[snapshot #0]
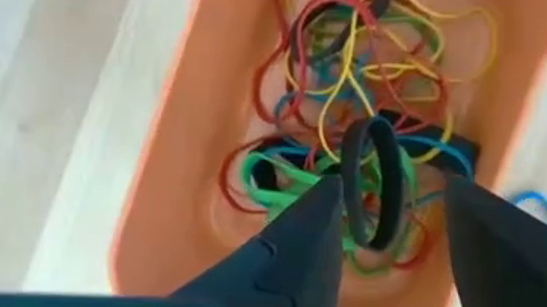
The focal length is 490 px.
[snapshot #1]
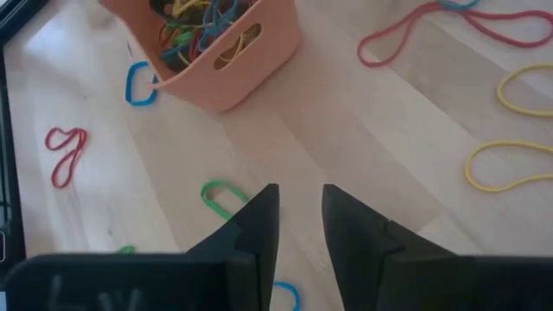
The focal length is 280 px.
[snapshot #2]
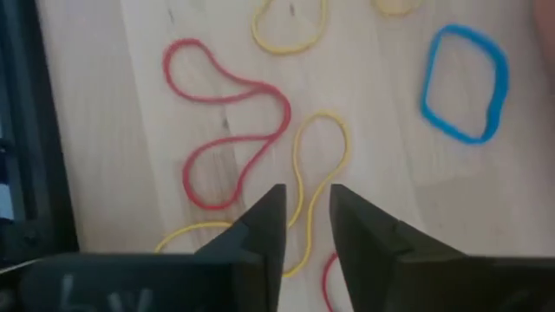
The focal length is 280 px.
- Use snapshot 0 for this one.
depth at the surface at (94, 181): 28.3 cm
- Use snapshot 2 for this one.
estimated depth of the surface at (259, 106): 15.6 cm
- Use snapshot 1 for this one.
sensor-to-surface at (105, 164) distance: 31.6 cm
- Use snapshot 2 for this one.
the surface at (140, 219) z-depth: 15.1 cm
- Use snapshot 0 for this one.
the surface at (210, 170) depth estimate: 26.2 cm
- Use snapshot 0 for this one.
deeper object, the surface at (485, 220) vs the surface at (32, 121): The surface at (32, 121)
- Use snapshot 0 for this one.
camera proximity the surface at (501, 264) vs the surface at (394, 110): The surface at (501, 264)
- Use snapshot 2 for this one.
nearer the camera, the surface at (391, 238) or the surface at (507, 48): The surface at (391, 238)
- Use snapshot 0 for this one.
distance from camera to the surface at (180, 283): 22.9 cm
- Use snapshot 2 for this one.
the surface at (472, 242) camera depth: 15.3 cm
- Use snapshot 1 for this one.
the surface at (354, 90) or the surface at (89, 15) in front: The surface at (354, 90)
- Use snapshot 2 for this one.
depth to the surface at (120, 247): 15.0 cm
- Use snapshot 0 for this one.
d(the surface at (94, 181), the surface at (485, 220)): 24.3 cm
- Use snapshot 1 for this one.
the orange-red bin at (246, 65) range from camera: 22.7 cm
